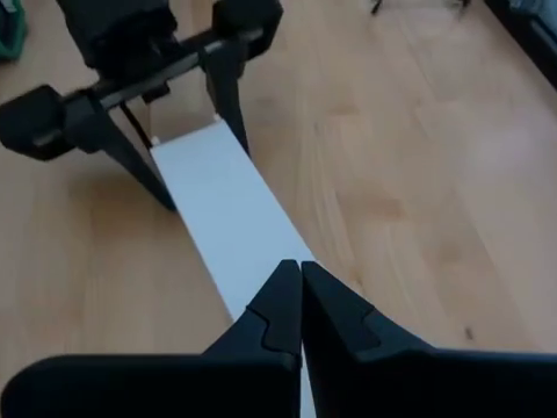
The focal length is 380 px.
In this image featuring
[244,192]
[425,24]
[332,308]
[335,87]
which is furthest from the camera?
[425,24]

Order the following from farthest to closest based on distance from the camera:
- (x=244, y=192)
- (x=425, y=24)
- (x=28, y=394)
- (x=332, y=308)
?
(x=425, y=24)
(x=244, y=192)
(x=332, y=308)
(x=28, y=394)

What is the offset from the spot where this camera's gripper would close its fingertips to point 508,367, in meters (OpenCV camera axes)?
(0.017, -0.004, -0.072)

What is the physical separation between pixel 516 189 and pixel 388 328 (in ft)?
0.850

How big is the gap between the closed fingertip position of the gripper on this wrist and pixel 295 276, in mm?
18

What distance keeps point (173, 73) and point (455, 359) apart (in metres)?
0.242

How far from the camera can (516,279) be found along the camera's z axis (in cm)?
24.1

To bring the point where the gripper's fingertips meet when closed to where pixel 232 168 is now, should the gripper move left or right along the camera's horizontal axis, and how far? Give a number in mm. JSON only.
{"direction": "left", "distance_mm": 31}

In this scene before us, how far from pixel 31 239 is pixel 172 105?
14.8 cm

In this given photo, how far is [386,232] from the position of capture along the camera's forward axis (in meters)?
0.255

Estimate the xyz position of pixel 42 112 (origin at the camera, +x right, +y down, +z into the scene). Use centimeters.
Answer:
(-13.5, -5.5, 20.9)

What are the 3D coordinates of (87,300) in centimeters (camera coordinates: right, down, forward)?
(-11.5, 5.5, 22.3)

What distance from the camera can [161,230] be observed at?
0.250m

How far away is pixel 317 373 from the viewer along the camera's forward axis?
0.260 feet

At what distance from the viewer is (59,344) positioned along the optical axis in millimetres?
208

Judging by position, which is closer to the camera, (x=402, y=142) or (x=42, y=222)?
(x=42, y=222)

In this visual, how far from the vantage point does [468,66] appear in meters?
0.346

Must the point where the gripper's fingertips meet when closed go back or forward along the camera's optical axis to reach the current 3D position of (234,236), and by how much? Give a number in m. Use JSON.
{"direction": "forward", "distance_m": 0.083}

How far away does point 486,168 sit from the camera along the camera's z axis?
0.940ft

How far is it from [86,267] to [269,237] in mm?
126

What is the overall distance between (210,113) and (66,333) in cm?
19.0

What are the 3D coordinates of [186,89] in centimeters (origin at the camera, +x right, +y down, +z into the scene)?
(-7.9, -10.2, 32.2)

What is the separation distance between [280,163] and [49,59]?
243 millimetres

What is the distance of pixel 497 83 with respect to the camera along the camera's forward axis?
336 mm

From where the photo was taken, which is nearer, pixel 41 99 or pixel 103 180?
pixel 41 99

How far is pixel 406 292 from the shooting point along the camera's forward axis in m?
0.233
